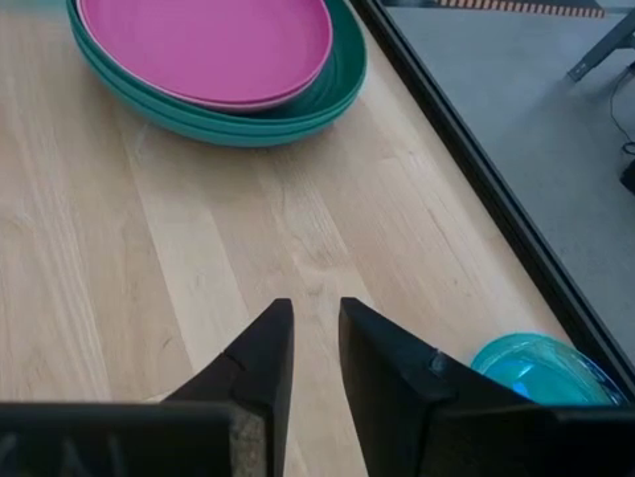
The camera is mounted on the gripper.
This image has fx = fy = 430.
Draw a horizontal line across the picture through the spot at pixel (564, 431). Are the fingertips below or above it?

Above

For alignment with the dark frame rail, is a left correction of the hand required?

No

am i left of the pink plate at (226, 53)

No

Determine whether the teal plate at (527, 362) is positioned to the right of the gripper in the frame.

Yes

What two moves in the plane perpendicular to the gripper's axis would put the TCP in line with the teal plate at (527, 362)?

184 millimeters to the right; 146 millimeters down

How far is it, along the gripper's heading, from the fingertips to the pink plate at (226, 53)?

Approximately 301 millimeters

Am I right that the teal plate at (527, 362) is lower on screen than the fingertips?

Yes

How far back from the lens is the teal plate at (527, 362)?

Approximately 327 millimeters

